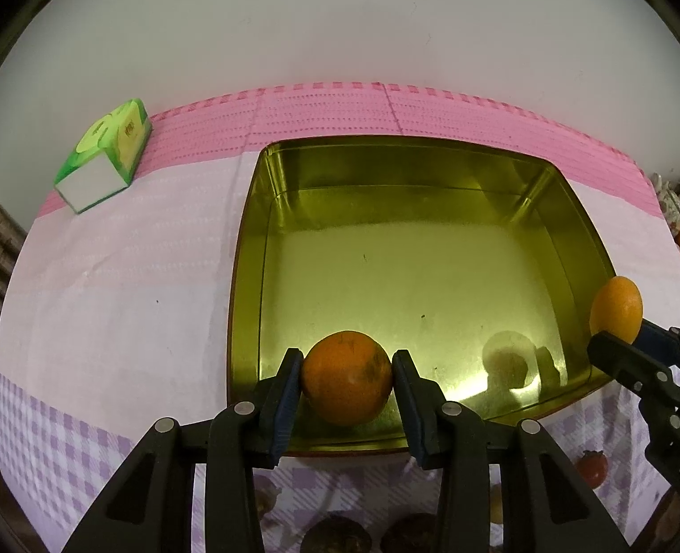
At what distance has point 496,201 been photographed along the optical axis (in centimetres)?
19.8

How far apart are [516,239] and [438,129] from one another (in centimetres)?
15.2

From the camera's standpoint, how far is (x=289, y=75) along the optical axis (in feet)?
0.94

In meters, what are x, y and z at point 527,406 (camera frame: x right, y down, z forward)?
(0.115, 0.079, 0.125)

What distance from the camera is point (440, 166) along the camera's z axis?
18.3 centimetres

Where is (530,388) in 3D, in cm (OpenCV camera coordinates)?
(11.9, 6.9, 13.0)

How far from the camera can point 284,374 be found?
0.09 metres

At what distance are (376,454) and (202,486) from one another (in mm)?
105

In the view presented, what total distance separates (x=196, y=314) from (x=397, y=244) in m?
0.14

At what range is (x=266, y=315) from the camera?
0.15 metres

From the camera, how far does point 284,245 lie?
17.7cm

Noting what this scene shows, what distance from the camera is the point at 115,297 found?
0.522 feet

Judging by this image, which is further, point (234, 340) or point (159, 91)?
point (159, 91)

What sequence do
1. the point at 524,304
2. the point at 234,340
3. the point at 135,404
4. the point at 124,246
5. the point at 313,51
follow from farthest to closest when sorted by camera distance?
1. the point at 313,51
2. the point at 124,246
3. the point at 524,304
4. the point at 135,404
5. the point at 234,340

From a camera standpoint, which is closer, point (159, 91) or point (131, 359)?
point (131, 359)

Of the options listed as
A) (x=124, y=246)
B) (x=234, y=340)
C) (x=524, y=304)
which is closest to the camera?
(x=234, y=340)

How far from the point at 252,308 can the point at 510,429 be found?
127 mm

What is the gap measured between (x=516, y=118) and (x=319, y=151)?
32.4cm

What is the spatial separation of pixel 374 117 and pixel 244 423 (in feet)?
0.96

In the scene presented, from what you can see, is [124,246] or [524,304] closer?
[524,304]

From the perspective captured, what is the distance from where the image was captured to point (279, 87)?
0.30 m

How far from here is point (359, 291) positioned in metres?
0.16

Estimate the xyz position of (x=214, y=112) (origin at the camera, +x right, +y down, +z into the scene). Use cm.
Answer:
(-16.2, -21.1, 28.0)
